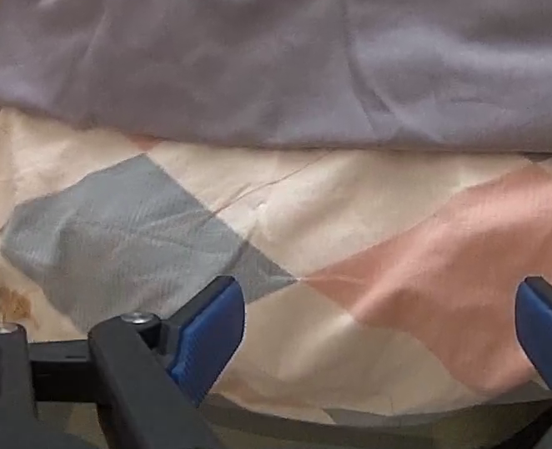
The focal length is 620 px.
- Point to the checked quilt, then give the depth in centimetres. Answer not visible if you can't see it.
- (310, 224), 33.9 cm
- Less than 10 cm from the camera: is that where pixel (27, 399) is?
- yes
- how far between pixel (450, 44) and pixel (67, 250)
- 27.0 cm
